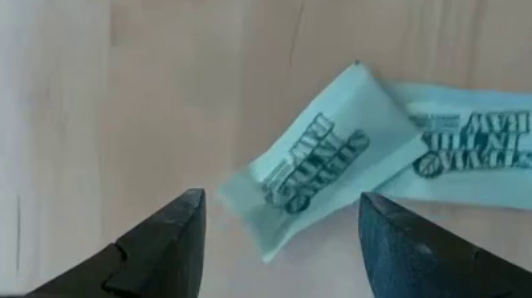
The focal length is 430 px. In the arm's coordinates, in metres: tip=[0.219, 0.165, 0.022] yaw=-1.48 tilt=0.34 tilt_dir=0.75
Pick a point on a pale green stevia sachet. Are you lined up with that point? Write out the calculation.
Pale green stevia sachet: pixel (350, 142)
Spot straight below the gripper: (299, 195)
Error right in the picture ≈ 0.016 m
Error up in the picture ≈ 0.017 m
Picture right, in the arm's axes = (cos(yaw), sin(yaw)) = (cos(-1.48), sin(-1.48)) = (0.091, -0.996)
Picture up, in the arm's axes = (-sin(yaw), cos(yaw)) = (0.996, 0.091)
Move = error right × picture right + error up × picture up = 0.016 × (0.091, -0.996) + 0.017 × (0.996, 0.091) = (0.018, -0.014) m
Goal = tip + move = (0.219, 0.165) + (0.018, -0.014) = (0.237, 0.151) m
Length of the move = √(0.018² + (-0.014)²) = 0.023 m
Lined up (within 0.02 m)? 0.023 ≥ 0.02, so no
